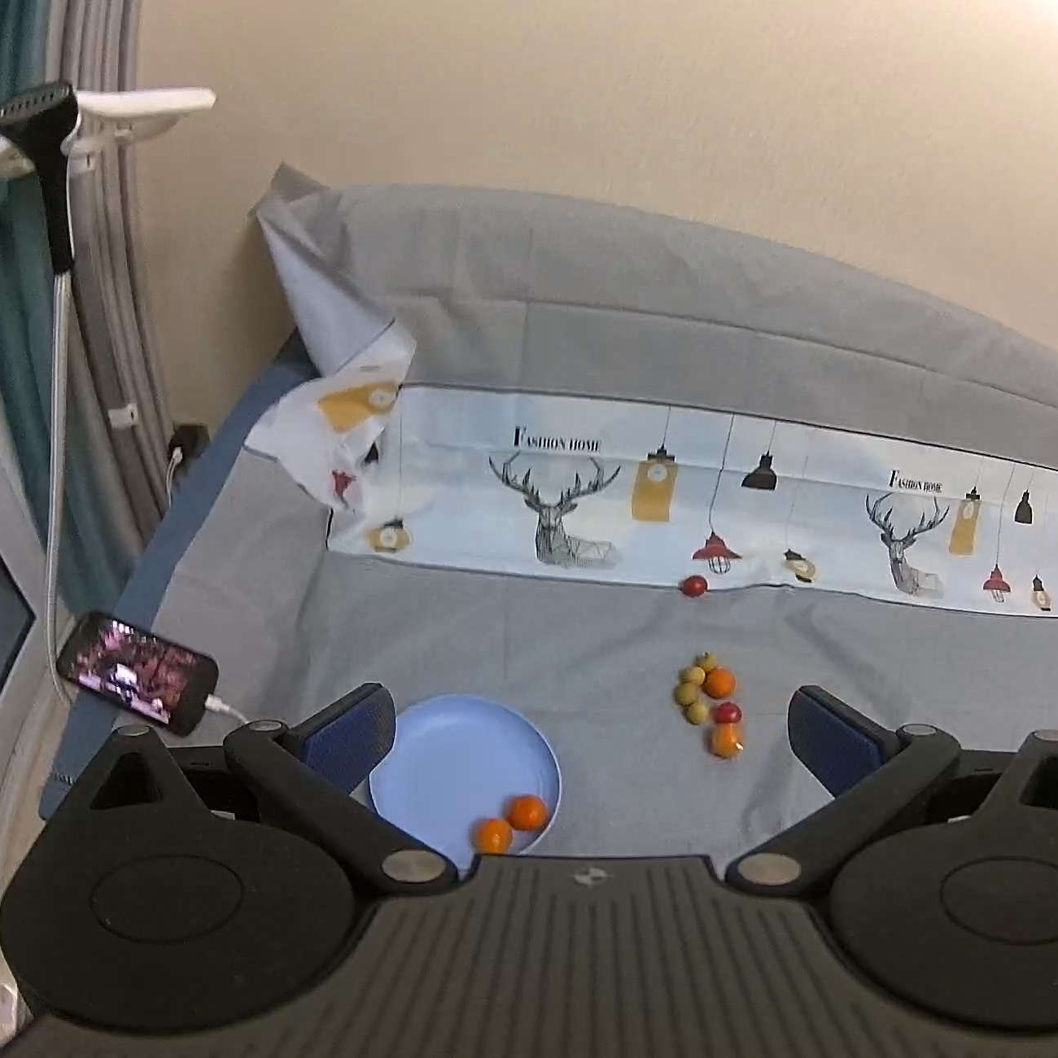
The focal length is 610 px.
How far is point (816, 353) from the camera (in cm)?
81.4
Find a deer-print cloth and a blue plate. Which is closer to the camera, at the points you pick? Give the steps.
Deer-print cloth: at (492, 483), depth ≈ 88.1 cm
Blue plate: at (465, 754), depth ≈ 60.3 cm
Comparison: 60.3 < 88.1
Answer: blue plate
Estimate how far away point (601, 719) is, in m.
0.680
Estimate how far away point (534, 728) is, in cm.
62.4
